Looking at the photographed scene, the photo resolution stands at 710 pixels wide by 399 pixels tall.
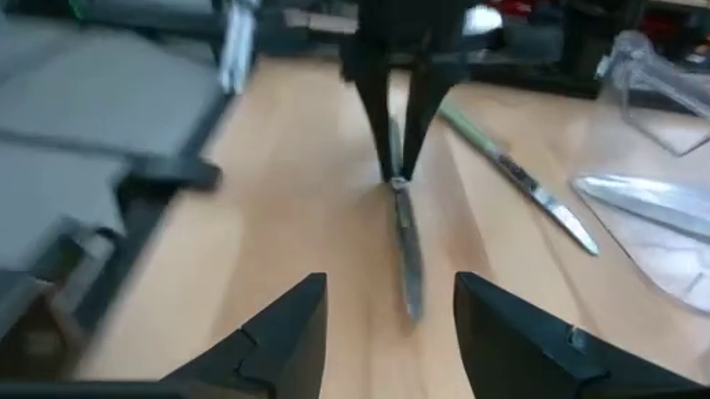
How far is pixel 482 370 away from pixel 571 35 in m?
0.507

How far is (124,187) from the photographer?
0.266 meters

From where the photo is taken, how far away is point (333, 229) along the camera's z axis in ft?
0.846

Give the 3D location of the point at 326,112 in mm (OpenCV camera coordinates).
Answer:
(-25, -76, 391)

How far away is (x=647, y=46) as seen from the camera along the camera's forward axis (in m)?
0.280

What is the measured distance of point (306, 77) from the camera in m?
0.449

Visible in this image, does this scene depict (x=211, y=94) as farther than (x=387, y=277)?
Yes

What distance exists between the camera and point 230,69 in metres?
0.409

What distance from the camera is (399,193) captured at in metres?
0.296

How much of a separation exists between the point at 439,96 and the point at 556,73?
0.294 metres

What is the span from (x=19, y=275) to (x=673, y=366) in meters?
0.268

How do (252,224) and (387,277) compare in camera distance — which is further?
(252,224)

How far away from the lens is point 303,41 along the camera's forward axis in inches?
19.34

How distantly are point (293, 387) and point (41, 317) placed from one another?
115mm

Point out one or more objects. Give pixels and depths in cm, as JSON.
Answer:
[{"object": "blade", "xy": [406, 260], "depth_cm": 24.3}]

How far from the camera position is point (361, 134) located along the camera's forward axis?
1.194ft

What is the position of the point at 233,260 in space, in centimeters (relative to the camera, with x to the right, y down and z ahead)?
(-6.2, 3.1, 22.6)

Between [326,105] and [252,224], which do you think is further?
[326,105]
